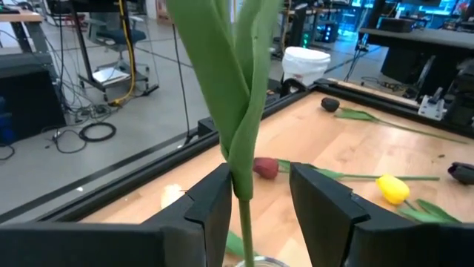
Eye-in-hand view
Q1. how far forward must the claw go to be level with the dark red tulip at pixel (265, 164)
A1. Approx. 24.5 cm.

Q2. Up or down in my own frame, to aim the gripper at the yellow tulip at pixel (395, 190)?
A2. In the gripper's own frame, the vertical direction toward the yellow tulip at pixel (395, 190) is down.

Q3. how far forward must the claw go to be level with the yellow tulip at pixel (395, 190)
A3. Approx. 20.5 cm.

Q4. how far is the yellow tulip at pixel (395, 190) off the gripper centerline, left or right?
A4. Probably 21.9 cm to the right.

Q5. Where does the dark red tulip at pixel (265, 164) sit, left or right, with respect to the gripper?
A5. For the dark red tulip at pixel (265, 164), it's right.

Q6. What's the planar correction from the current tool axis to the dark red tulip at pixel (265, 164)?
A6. In the end effector's frame, pointing the fingers straight at the dark red tulip at pixel (265, 164) calls for a shift of 3.1 cm to the right and 11.6 cm down.

